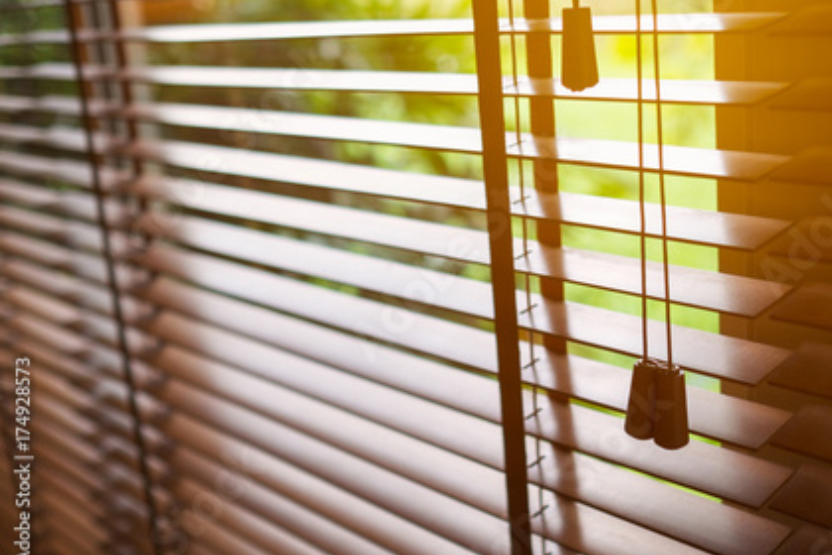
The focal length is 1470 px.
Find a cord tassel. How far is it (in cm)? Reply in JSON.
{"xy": [670, 407], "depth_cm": 84.8}
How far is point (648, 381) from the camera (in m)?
0.858
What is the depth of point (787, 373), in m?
0.911
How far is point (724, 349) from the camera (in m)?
0.942
